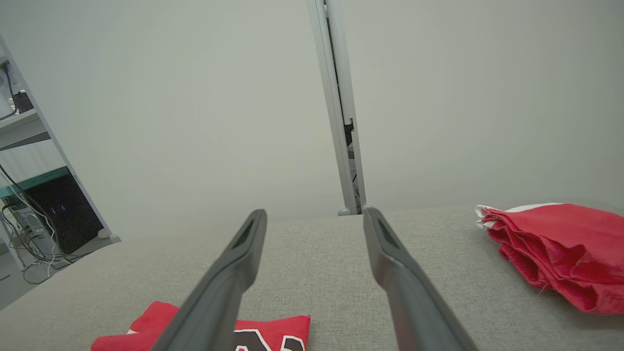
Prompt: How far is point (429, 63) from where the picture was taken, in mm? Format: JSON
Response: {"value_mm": 548}

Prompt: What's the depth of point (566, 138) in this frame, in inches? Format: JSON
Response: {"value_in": 21.2}

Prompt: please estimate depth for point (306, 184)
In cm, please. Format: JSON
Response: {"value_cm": 72.4}

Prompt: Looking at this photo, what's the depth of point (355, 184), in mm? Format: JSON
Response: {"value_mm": 718}

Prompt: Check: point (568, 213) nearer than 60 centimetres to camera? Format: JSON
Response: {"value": true}

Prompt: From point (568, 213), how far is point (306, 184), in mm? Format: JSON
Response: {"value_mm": 556}

